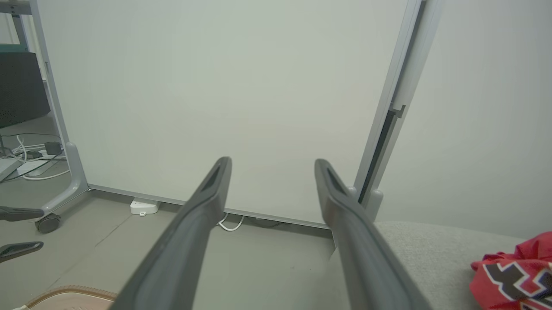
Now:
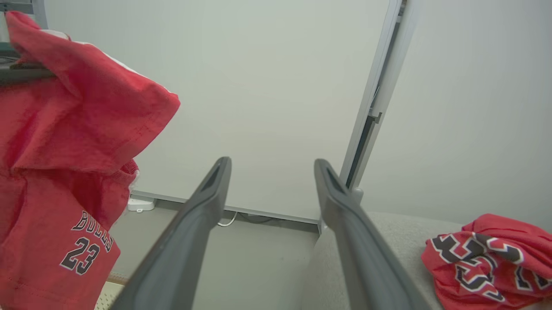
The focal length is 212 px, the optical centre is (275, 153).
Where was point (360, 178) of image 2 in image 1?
[379, 180]
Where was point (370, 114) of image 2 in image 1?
[391, 108]
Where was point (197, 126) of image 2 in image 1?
[199, 124]
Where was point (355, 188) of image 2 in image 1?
[374, 191]
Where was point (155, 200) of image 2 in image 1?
[158, 203]
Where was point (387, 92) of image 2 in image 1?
[412, 81]
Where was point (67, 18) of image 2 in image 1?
[61, 12]
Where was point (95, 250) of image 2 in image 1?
moved
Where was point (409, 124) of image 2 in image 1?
[436, 118]
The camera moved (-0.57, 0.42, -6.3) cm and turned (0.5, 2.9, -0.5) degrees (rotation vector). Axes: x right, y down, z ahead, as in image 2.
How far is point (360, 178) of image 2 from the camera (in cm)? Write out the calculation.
In image 1: (379, 180)
Lens distortion: small
Without the rotation = (379, 180) rotated by (-0.5, -2.9, 0.5) degrees = (366, 182)
Parallax in x = 366 - 360 = 6 px, too small to triangulate
Depth by eye ~ 71.0 cm
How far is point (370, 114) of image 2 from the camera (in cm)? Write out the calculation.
In image 1: (391, 108)
Lens distortion: small
Without the rotation = (391, 108) rotated by (-0.5, -2.9, 0.5) degrees = (378, 112)
Parallax in x = 378 - 370 = 8 px, too small to triangulate
Depth by eye ~ 62.8 cm
